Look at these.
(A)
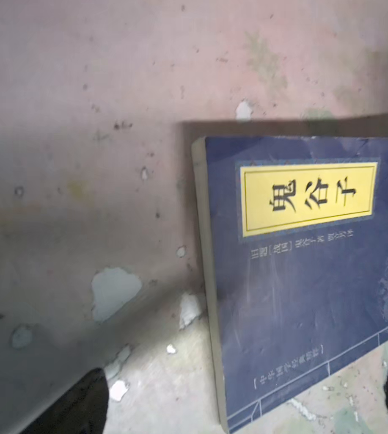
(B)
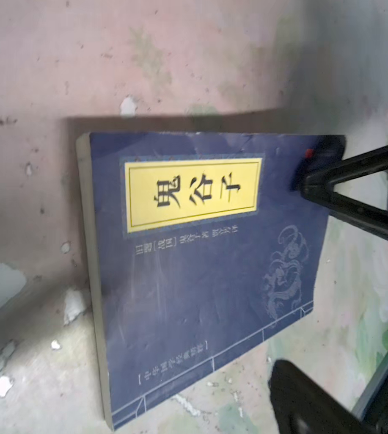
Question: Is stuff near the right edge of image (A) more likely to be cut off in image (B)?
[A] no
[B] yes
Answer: [A]

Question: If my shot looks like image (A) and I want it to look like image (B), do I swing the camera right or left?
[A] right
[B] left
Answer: [A]

